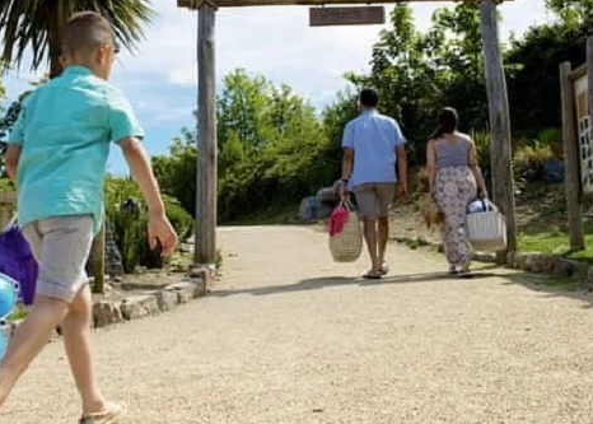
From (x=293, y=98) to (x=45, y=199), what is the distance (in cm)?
5685

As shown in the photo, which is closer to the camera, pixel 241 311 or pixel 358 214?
pixel 241 311

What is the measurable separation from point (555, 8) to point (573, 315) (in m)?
24.9

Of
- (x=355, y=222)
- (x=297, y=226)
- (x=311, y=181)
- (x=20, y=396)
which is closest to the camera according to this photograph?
(x=20, y=396)

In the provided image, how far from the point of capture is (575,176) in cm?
1063

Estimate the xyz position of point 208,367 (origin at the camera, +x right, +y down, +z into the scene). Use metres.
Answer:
(-0.48, 0.83, 5.14)

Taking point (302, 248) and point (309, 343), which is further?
point (302, 248)

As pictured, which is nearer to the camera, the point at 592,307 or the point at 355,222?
the point at 592,307

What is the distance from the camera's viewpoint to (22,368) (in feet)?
11.1

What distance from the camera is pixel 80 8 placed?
34.1 ft

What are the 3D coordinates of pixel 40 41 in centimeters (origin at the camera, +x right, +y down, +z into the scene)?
(-295, -196, 1064)

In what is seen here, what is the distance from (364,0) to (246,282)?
3.74 meters

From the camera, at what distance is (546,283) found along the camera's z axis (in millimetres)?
8602

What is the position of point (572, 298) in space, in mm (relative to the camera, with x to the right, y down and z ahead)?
(2011, 625, 7289)

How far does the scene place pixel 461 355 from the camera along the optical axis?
5.10 m

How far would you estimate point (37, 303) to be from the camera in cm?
346

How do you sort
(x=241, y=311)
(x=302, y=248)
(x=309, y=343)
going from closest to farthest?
1. (x=309, y=343)
2. (x=241, y=311)
3. (x=302, y=248)

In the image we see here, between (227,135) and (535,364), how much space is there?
3998cm

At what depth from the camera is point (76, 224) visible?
3.52 metres

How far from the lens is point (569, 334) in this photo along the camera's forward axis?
18.4ft

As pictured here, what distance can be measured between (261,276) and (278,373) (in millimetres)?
6133

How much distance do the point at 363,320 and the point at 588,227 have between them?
29.6 feet

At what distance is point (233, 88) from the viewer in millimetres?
55675
